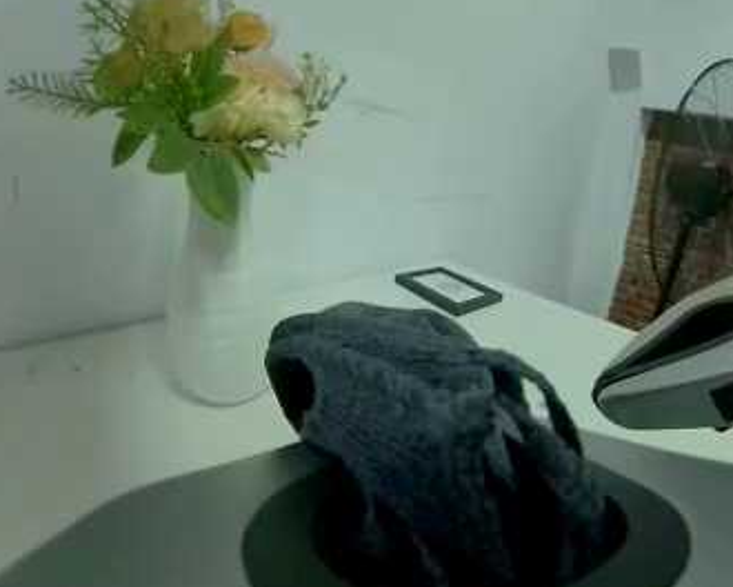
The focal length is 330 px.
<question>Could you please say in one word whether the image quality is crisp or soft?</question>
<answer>Soft</answer>
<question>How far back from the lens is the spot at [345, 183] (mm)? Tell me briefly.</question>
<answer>Estimated at 515 mm.</answer>
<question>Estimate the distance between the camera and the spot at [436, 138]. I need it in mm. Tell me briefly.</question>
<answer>Close to 595 mm.</answer>
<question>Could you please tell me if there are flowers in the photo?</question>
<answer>Yes, there are flowers.</answer>
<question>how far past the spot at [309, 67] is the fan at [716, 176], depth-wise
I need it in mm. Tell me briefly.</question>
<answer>379 mm, approximately.</answer>
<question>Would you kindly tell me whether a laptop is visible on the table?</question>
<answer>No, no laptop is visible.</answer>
